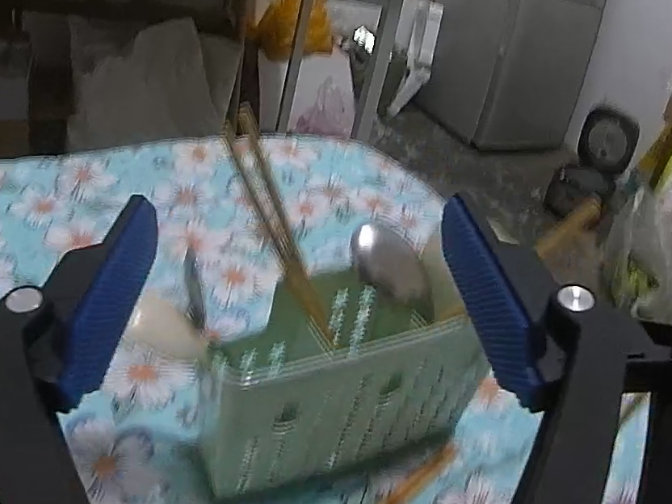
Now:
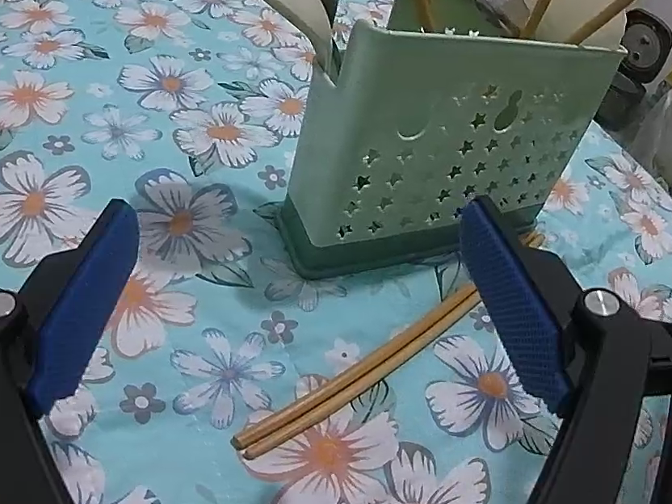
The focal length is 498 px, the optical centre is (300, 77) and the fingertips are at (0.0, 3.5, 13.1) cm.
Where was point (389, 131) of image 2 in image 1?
[258, 427]
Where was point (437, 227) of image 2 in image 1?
[338, 467]
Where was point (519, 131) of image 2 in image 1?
[409, 390]
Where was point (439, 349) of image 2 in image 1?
out of view
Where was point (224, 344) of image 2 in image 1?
out of view
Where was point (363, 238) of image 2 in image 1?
[262, 488]
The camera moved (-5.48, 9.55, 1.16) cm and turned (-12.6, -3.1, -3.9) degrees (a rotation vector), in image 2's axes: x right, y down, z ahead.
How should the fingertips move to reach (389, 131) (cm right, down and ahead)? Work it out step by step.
Same point in image 1: (258, 427)
Lens distortion: too large to triangulate
Estimated depth ≈ 21.1 cm
Right of the camera = (x - centre x) · depth / focal length = (389 - 300) · 21.1 / 498 = 3.8 cm
Down from the camera = (y - centre y) · depth / focal length = (131 - 77) · 21.1 / 498 = 2.3 cm
Offset = (right, down, depth) - fingertips = (3.8, 2.3, 21.1) - (0.0, 3.5, 13.1) = (3.8, -1.2, 8.0) cm
Would closing now pinch that exact spot? no
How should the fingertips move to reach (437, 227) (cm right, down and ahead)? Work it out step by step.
Same point in image 1: (338, 467)
Lens distortion: too large to triangulate
Estimated depth ≈ 26.8 cm
Right of the camera ≈ 7.8 cm
Down from the camera ≈ 8.6 cm
Offset = (right, down, depth) - fingertips = (7.8, 8.6, 26.8) - (0.0, 3.5, 13.1) = (7.8, 5.1, 13.7) cm
Would closing now pinch that exact spot? no
